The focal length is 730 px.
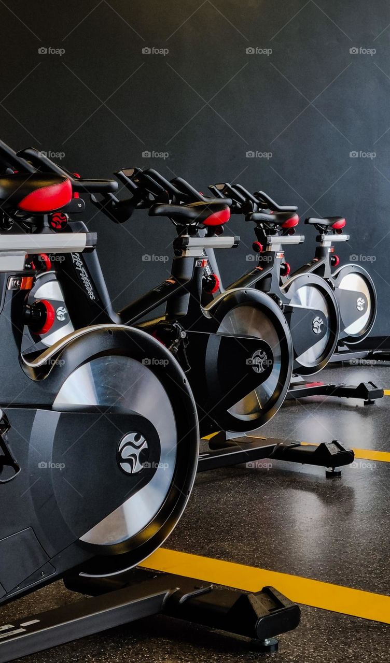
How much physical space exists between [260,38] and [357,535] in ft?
16.2

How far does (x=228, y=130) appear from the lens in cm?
615

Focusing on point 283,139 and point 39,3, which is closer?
point 39,3

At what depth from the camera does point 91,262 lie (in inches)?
98.8

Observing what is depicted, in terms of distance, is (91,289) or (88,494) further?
(91,289)

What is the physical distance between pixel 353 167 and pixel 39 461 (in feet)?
18.7

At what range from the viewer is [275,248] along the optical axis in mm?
4398

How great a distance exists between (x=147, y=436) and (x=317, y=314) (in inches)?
121

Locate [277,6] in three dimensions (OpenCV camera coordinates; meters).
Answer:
(0.71, -2.82, 6.33)

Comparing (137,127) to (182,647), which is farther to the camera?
(137,127)

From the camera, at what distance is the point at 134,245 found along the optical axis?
18.9ft

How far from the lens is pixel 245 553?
240cm

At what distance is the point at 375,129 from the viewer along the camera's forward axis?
6.83 meters

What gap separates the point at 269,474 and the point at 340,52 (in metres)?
4.72

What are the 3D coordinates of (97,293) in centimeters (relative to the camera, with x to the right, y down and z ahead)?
(-34, -13, 253)

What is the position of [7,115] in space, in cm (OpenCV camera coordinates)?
(-135, -156, 524)

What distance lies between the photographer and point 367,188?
270 inches

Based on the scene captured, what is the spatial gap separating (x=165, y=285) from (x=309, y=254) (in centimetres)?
382

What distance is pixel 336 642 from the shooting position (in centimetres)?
181

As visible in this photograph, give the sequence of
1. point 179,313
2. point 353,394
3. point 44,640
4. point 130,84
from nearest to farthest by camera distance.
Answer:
1. point 44,640
2. point 179,313
3. point 353,394
4. point 130,84

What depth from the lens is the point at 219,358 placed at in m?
3.10

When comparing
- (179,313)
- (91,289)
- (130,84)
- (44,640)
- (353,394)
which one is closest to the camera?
(44,640)

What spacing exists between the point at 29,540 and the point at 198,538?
1.01 meters
